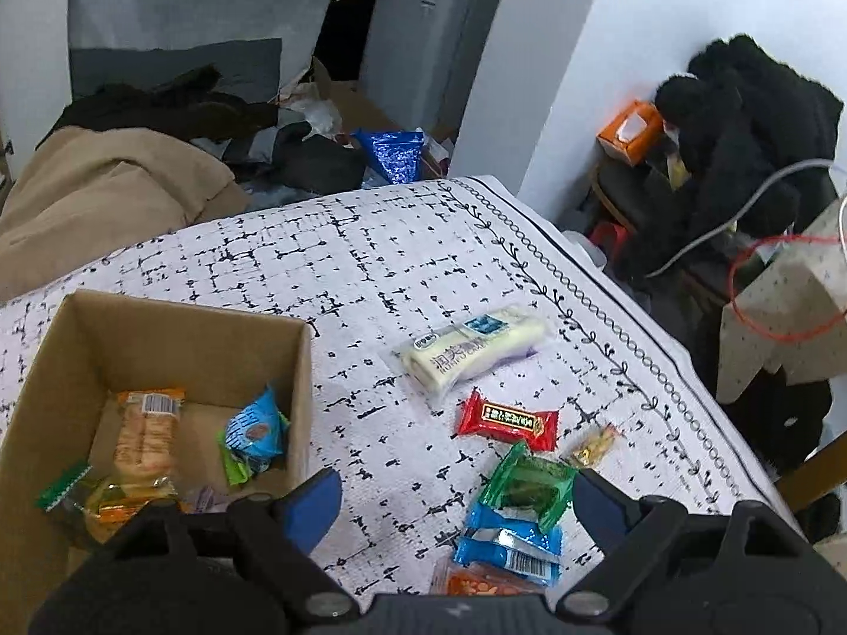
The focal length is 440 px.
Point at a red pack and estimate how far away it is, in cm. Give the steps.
Position in the image: (507, 423)
Endpoints: (460, 411), (557, 431)
Size in the image = √((557 - 460)² + (431 - 411)²) = 99 px
Real size ≈ 7.3 cm
Depth = focal length · real size / size in the image = 440 · 7.3 / 99 = 32.4 cm
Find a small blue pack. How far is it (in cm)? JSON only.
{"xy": [255, 431], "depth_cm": 23.6}
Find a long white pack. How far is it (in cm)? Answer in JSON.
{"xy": [474, 345], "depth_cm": 32.3}
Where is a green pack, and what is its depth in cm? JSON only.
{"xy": [531, 486], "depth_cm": 25.9}
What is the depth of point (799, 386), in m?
0.79
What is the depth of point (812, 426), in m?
0.88
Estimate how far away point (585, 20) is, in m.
0.56
